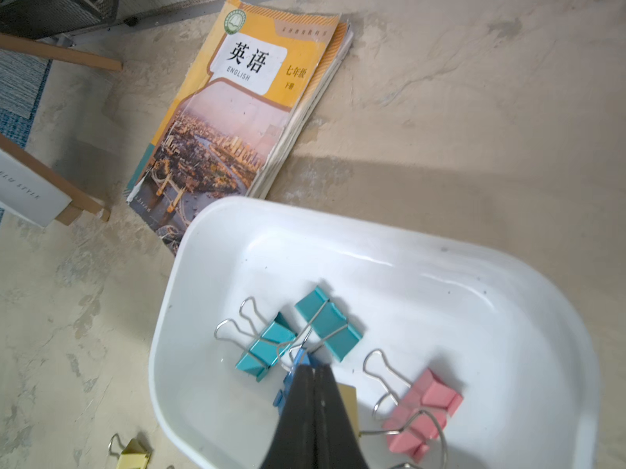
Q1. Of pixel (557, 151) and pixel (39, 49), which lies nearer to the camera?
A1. Pixel (557, 151).

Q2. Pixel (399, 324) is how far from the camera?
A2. About 196 mm.

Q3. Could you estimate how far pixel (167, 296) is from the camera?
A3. About 206 mm.

